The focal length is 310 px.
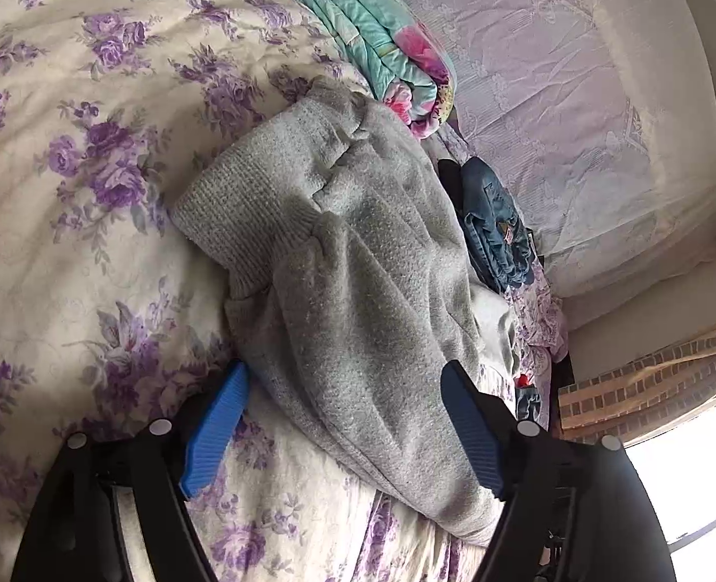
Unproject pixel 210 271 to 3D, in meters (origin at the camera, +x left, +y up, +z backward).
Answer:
(0.054, 0.007, -0.107)

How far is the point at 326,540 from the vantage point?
0.106 m

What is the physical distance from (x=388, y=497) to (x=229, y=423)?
134mm

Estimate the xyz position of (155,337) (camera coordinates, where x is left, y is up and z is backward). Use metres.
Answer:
(0.062, -0.015, -0.081)

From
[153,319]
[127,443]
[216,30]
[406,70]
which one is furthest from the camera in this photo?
[406,70]

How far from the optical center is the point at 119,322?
72 mm

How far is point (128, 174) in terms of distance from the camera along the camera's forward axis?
83 mm

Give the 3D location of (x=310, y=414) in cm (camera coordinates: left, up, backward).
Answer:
(1.7, -4.4, -10.6)

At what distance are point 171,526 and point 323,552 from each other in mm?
95

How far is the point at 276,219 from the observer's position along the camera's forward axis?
10.9 cm

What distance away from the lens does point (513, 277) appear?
547mm

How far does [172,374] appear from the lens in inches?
3.28

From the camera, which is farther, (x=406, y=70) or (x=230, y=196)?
(x=406, y=70)

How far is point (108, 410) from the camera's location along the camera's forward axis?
6.2 cm

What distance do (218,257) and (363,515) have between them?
0.139 meters

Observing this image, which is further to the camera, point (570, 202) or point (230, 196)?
point (570, 202)

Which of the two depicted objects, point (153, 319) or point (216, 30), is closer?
point (153, 319)

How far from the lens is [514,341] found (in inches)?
23.56

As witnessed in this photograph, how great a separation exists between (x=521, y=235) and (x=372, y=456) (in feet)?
1.948

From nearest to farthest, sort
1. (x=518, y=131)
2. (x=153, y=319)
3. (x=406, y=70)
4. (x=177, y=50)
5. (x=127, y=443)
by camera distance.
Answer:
(x=127, y=443) < (x=153, y=319) < (x=177, y=50) < (x=406, y=70) < (x=518, y=131)

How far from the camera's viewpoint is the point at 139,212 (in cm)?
8.6

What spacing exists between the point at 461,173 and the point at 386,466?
1.802 feet

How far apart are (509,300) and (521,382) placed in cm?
22.7
